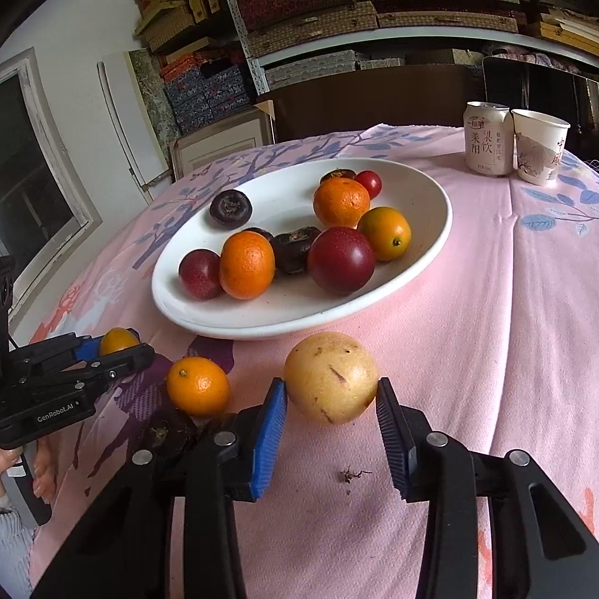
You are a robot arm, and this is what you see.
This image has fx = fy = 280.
### The pale yellow round fruit at (x=331, y=377) width (inches)?
Looks like 1.6in.

### Who's farther from the camera here, the white oval plate at (x=404, y=277) or the drink can at (x=487, y=138)?
The drink can lies farther out.

